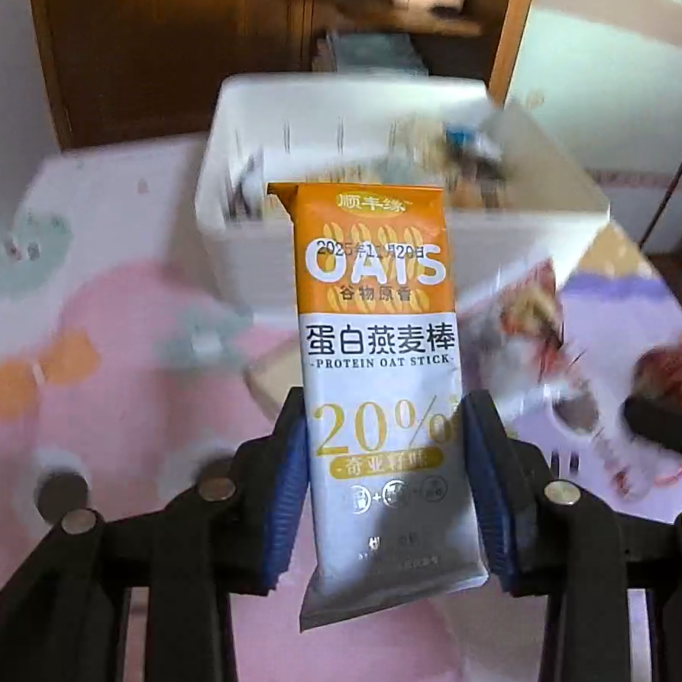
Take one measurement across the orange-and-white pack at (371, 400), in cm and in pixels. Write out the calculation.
Real span ≈ 3.6 cm
Opposite edges: (305, 405), (460, 394)
Span in pixels = √((460 − 305)² + (405 − 394)²) = 155 px
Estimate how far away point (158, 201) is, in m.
0.423
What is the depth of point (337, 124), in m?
0.492
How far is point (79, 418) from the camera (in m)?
0.263
